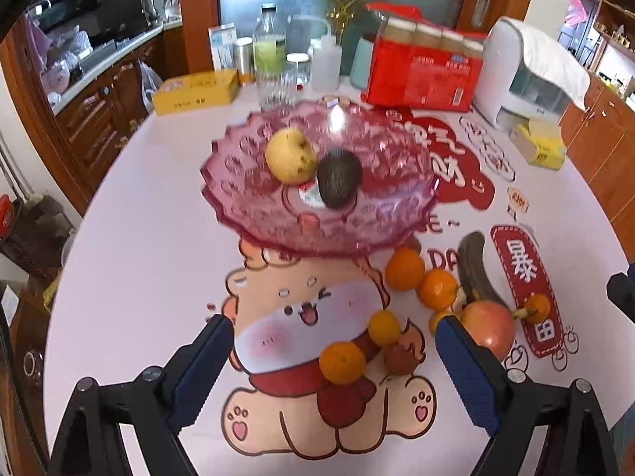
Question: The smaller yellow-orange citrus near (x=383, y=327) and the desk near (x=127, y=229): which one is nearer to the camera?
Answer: The smaller yellow-orange citrus.

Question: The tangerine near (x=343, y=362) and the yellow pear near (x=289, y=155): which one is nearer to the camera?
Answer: The tangerine.

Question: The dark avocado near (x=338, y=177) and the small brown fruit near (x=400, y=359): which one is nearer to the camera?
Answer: The small brown fruit.

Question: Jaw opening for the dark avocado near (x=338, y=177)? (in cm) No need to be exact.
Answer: 5 centimetres.

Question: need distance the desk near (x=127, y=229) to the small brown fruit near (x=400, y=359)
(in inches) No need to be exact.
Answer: 15 inches.

